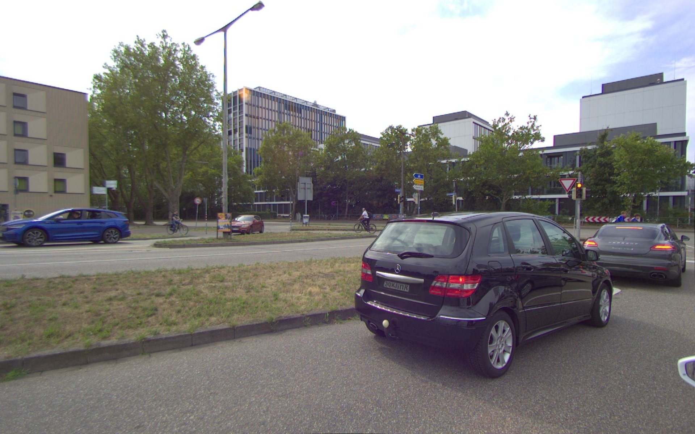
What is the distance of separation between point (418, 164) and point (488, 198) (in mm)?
10088

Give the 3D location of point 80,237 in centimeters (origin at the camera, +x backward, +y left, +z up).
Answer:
(-1566, 1186, -76)

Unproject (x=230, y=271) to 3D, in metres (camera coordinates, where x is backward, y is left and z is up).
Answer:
(-6.95, 2.34, -0.96)

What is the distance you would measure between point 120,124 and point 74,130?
233 inches

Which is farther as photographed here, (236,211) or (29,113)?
(236,211)

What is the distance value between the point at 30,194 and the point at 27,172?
7.20 feet

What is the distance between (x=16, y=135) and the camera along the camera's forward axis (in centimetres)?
3672

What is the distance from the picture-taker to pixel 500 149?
139 ft

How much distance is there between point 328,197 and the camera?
59115 mm

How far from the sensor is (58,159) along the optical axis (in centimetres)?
4179

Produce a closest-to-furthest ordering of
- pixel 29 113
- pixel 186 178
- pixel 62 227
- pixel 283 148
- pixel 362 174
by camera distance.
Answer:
pixel 62 227
pixel 29 113
pixel 362 174
pixel 283 148
pixel 186 178

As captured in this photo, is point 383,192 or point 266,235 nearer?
point 266,235

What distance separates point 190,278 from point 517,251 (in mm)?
5191

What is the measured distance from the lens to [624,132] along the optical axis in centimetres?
3433

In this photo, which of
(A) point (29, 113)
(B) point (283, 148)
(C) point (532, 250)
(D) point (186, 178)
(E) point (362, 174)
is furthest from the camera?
(D) point (186, 178)

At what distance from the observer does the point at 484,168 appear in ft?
152

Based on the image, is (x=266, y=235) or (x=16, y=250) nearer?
(x=16, y=250)

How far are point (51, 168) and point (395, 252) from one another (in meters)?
48.5

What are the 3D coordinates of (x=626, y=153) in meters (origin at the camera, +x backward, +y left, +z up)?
(-33.89, -26.29, 6.05)

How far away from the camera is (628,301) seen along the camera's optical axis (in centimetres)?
645

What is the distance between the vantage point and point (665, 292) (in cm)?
725

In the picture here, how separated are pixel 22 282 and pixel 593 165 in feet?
150

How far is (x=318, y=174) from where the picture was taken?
55979 millimetres
